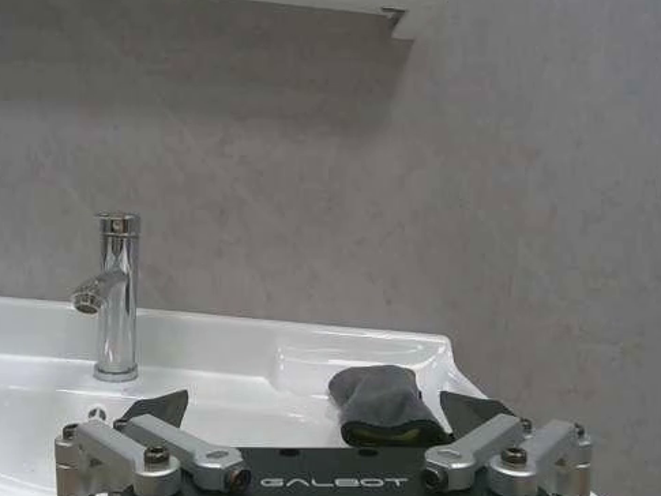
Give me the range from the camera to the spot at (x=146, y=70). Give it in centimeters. 64
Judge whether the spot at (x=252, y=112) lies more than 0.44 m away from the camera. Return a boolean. true
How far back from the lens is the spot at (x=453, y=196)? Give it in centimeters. 69
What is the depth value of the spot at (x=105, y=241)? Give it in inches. 22
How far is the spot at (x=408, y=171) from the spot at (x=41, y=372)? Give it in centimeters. 50
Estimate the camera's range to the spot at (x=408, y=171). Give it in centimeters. 68
